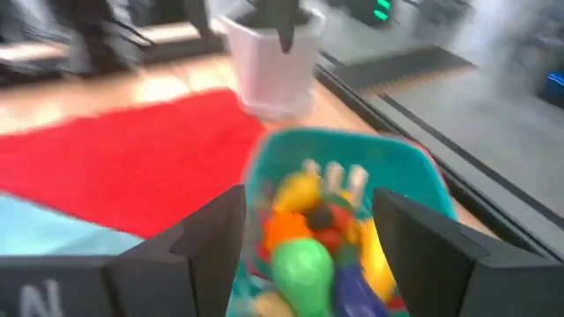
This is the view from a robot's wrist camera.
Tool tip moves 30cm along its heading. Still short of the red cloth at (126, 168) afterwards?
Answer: no
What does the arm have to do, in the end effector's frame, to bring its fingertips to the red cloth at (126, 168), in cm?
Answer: 20.8cm to the left, then 8.4cm down, then 23.5cm forward
